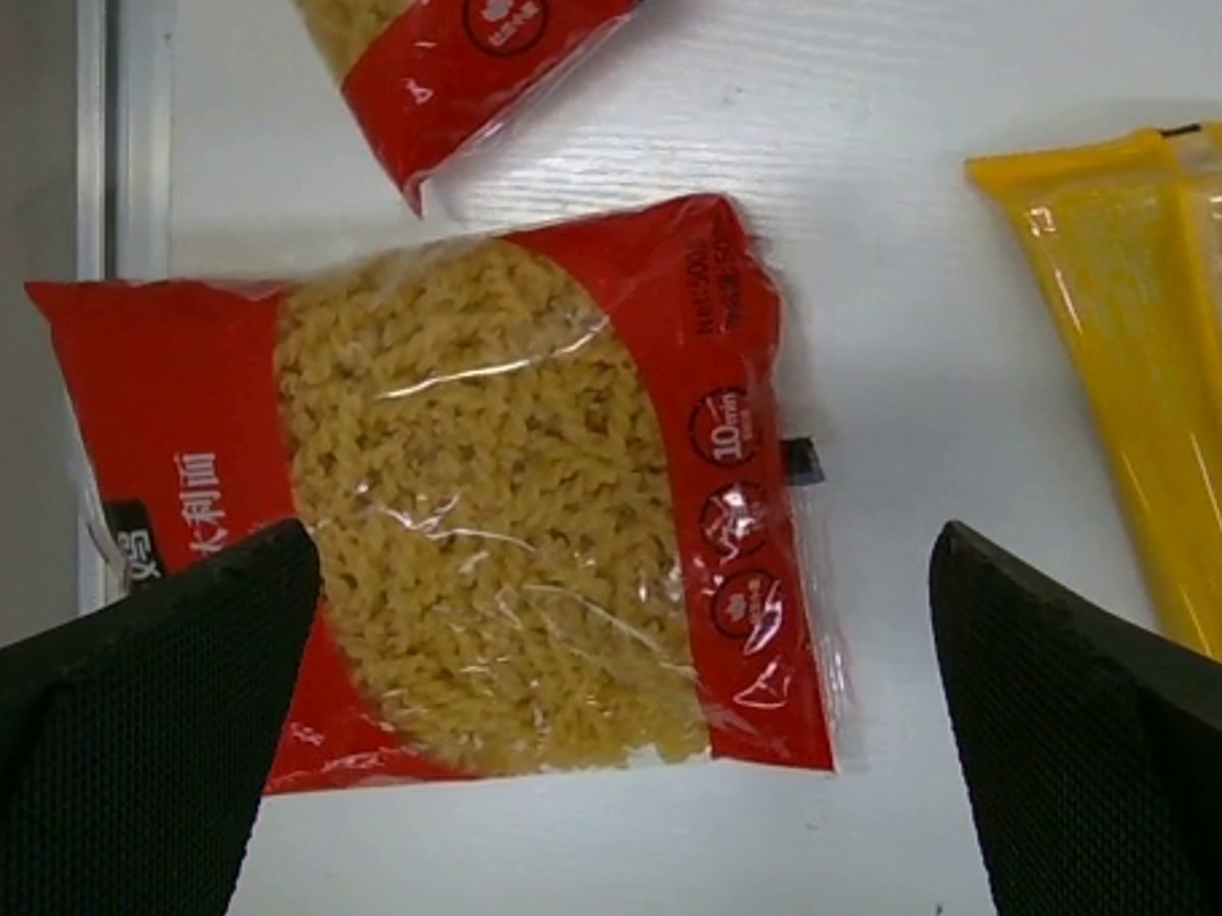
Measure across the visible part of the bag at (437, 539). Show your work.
Real size ≈ 16.1 cm
Opposite edges: (399, 252), (469, 777)
Apparent size = √((469 - 399)² + (777 - 252)²) = 530 px
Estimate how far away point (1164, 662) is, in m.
0.093
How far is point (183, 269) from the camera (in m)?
0.340
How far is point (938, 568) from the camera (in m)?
0.141
